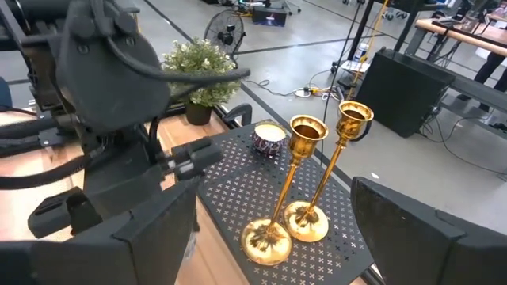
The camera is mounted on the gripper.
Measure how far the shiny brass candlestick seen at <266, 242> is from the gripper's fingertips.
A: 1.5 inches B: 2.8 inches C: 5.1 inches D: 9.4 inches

D

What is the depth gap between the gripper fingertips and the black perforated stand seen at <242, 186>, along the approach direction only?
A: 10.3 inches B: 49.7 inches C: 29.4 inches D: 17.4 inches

A

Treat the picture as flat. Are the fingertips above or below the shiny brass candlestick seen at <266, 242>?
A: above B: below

A

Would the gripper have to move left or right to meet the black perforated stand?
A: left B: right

A

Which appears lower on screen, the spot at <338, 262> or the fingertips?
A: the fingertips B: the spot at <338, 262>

B

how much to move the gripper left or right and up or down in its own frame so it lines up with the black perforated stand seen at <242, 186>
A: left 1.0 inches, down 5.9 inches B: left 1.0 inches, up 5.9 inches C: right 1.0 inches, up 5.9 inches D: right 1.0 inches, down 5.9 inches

A

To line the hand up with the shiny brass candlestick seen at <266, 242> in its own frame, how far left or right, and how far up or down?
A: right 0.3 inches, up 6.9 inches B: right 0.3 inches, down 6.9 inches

B

